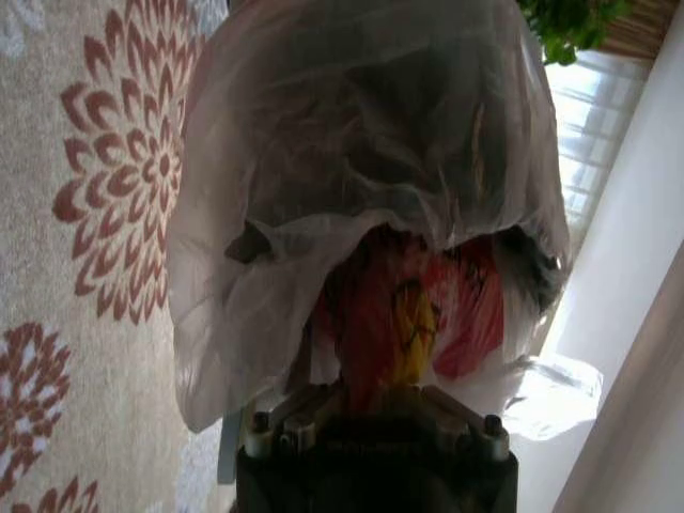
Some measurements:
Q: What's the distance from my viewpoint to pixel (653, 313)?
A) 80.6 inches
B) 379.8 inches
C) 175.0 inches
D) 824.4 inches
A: A
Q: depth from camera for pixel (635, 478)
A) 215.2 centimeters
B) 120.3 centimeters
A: A
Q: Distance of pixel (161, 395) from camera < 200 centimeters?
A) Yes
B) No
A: A
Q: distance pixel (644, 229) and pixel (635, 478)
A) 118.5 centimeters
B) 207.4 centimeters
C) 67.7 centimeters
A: A
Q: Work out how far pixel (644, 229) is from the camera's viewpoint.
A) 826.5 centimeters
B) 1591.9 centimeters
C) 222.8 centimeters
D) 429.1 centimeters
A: C
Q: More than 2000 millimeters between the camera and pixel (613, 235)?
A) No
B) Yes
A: B
